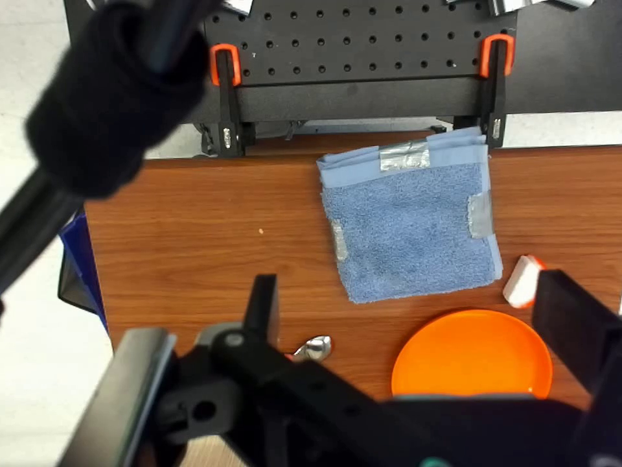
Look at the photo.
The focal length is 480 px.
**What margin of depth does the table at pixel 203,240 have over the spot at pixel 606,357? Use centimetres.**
40.5 centimeters

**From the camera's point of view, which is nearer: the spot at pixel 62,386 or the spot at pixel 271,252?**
the spot at pixel 271,252

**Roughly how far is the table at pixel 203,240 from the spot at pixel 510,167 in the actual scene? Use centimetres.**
33.8 centimeters

